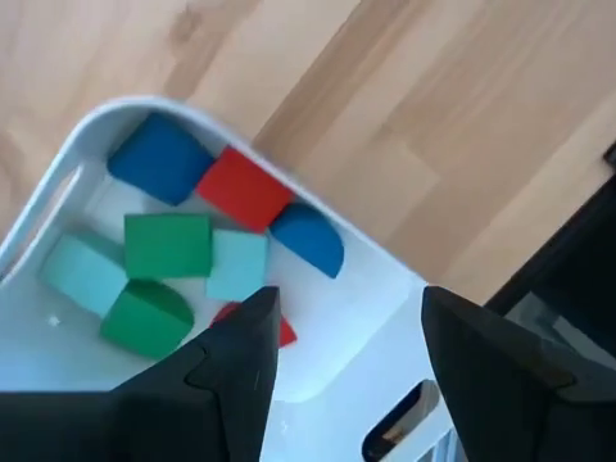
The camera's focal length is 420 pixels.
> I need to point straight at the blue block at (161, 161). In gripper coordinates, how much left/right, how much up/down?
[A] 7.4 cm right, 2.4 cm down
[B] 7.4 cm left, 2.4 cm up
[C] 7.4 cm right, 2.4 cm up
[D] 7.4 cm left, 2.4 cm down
B
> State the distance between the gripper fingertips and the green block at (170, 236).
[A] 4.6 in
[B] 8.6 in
A
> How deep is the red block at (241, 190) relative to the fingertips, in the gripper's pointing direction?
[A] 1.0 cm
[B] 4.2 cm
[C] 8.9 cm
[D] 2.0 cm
C
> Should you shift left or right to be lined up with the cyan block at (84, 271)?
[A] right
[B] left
B
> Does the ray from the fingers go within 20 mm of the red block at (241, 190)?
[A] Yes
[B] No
B
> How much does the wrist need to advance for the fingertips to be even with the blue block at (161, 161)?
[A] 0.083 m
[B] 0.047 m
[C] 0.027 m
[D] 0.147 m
A
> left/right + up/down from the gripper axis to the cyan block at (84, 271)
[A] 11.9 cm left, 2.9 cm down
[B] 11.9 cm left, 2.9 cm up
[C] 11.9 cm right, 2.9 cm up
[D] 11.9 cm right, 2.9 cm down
A
